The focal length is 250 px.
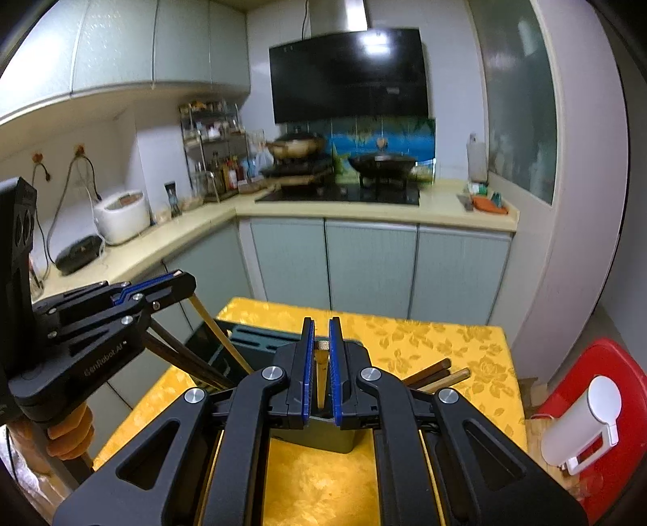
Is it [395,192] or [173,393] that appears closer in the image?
[173,393]

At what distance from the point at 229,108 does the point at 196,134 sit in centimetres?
35.7

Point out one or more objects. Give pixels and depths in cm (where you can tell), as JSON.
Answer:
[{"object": "wooden chopstick", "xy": [321, 344]}, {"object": "yellow floral tablecloth", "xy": [423, 344], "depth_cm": 43.6}, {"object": "dark slotted utensil holder", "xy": [259, 337], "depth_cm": 27.1}, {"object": "red stool", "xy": [587, 363]}, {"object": "pale stick", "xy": [220, 337]}]

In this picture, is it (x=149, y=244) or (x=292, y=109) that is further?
(x=292, y=109)

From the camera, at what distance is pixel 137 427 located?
279 millimetres

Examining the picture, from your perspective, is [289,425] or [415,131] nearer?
[289,425]

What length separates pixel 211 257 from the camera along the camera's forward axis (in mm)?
1004

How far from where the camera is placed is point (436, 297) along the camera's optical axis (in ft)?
3.153

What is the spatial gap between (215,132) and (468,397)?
1538mm

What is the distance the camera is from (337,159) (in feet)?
4.512

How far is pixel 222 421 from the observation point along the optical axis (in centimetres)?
6.3

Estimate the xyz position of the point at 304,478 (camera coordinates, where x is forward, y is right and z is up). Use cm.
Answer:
(24.0, -2.2, -28.1)

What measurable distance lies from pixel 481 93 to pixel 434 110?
1.043ft

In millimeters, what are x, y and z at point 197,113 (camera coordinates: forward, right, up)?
(1048, -673, 824)

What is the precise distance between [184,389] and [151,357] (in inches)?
19.59

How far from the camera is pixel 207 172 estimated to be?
3.803 feet

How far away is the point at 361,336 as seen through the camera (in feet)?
1.574

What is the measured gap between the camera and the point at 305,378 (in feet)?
0.262
